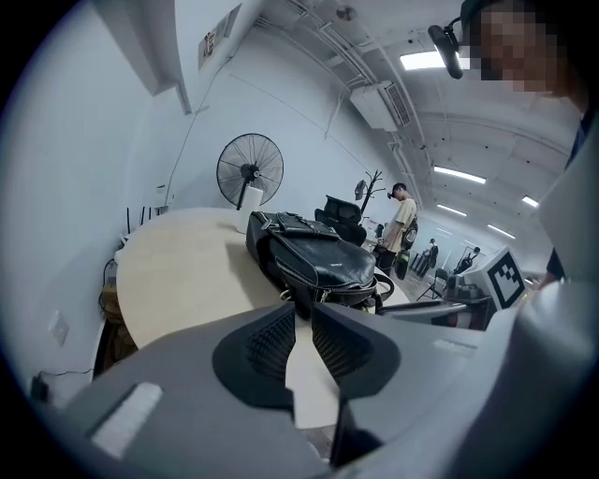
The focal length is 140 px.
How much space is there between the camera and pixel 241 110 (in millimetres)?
1167

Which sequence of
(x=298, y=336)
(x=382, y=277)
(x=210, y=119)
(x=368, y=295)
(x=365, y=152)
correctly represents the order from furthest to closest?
(x=365, y=152), (x=210, y=119), (x=382, y=277), (x=368, y=295), (x=298, y=336)

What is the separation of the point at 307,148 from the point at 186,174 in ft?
5.079

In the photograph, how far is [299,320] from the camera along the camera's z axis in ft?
0.704

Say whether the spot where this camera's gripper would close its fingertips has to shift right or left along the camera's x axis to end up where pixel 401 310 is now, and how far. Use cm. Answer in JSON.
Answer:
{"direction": "right", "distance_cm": 11.2}

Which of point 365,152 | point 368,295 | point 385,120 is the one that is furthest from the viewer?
point 365,152

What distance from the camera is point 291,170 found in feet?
5.929

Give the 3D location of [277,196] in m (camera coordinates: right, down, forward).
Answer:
(-0.302, -0.530, 1.819)

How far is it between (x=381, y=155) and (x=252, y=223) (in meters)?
3.665

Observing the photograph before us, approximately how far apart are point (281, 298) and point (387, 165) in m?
4.031

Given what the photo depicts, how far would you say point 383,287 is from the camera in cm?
47.1

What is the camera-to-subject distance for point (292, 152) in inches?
67.33

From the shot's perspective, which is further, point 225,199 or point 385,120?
point 385,120

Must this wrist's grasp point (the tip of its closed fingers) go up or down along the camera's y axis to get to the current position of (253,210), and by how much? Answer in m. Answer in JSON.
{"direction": "up", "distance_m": 0.148}

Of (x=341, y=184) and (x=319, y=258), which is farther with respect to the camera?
(x=341, y=184)

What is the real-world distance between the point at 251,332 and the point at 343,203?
1.016 m

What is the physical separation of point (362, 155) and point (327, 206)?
7.114 ft

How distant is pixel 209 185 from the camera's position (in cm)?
127.8

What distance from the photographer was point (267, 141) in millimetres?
1297

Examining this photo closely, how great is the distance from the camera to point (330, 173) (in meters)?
2.193

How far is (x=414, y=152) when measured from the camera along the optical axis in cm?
239.2

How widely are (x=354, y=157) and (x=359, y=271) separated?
2741 mm

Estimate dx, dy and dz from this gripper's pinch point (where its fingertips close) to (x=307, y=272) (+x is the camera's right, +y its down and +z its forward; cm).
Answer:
(0.3, 0.0, 9.6)

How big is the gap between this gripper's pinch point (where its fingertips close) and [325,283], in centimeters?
9.6

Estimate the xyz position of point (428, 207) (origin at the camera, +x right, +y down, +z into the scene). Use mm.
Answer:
(4051, -942, 3535)

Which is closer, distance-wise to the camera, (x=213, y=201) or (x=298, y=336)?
(x=298, y=336)

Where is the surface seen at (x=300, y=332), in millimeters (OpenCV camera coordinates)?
(1, 148, 193)
